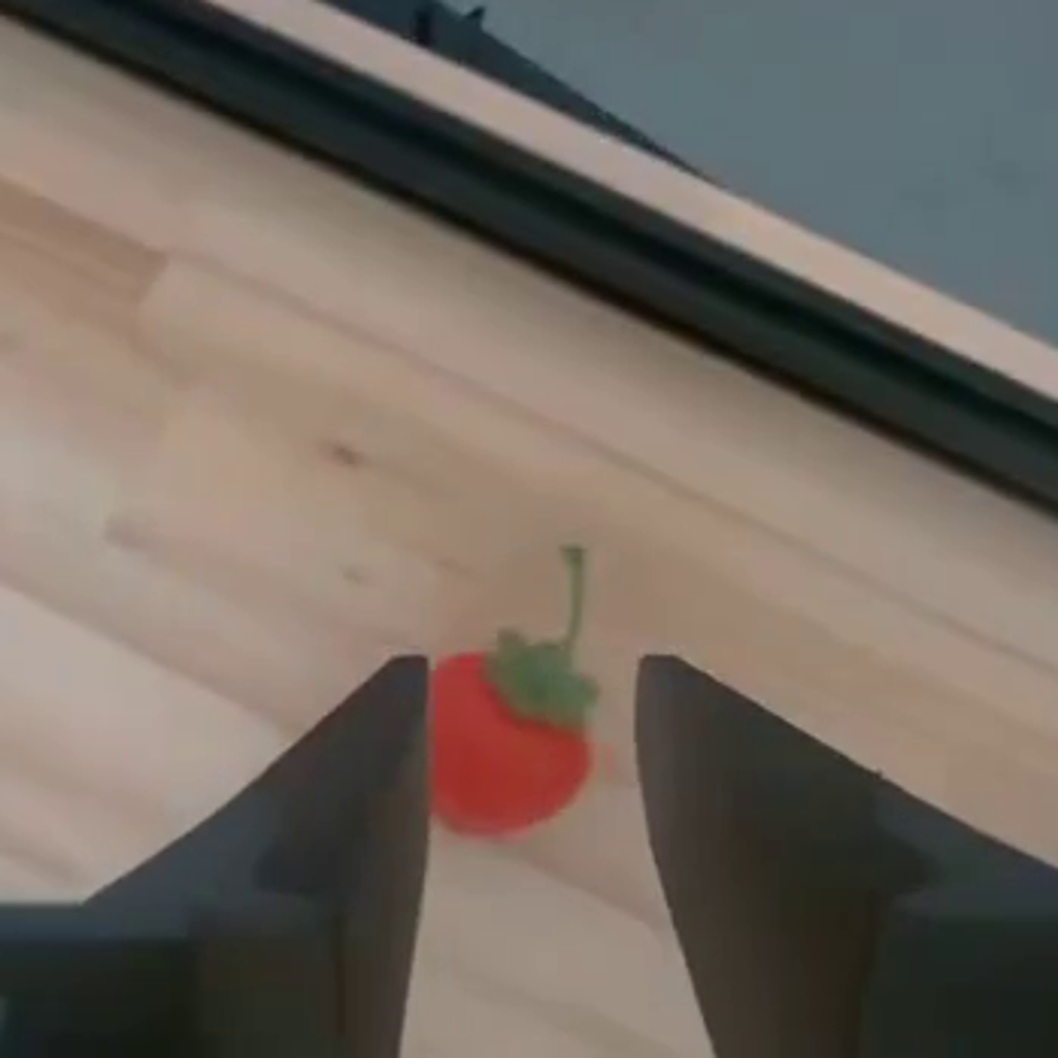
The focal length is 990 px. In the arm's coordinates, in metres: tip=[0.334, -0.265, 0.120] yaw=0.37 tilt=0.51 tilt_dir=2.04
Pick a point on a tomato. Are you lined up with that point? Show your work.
Tomato: at (507, 744)
Where the gripper would land: (528, 672)
Error right in the picture ≈ -0.004 m
Error up in the picture ≈ -0.014 m
Picture right, in the arm's axes = (cos(yaw), sin(yaw)) = (cos(0.37), sin(0.37)) = (0.932, 0.362)
Picture up, in the arm's axes = (-sin(yaw), cos(yaw)) = (-0.362, 0.932)
Move = error right × picture right + error up × picture up = -0.004 × (0.932, 0.362) + (-0.014) × (-0.362, 0.932) = (0.001, -0.014) m
Goal = tip + move = (0.334, -0.265) + (0.001, -0.014) = (0.335, -0.279) m
Length of the move = √(0.001² + (-0.014)²) = 0.014 m
Lined up (within 0.02 m)? 0.014 < 0.02, so yes
